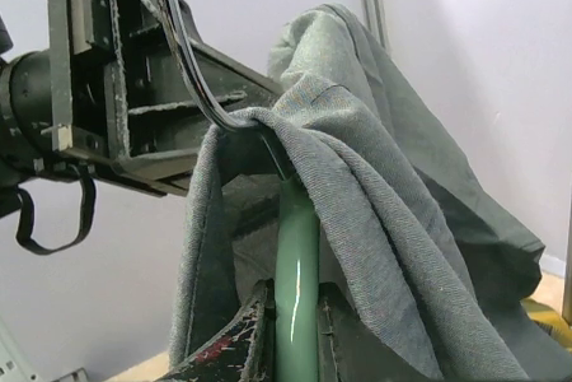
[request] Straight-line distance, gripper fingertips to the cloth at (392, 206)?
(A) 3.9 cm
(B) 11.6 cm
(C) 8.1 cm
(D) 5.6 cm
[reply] A
